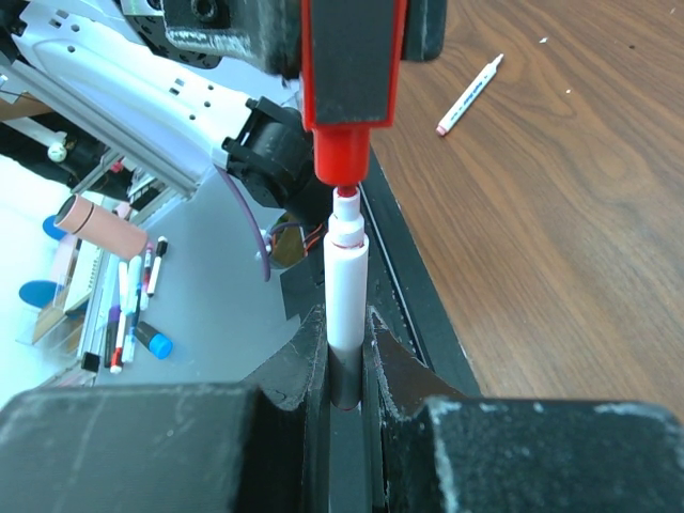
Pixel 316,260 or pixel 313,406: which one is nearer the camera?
Pixel 313,406
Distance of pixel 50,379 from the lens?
Approx. 0.675m
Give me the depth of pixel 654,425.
Approx. 0.032m
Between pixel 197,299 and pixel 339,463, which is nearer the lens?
Pixel 339,463
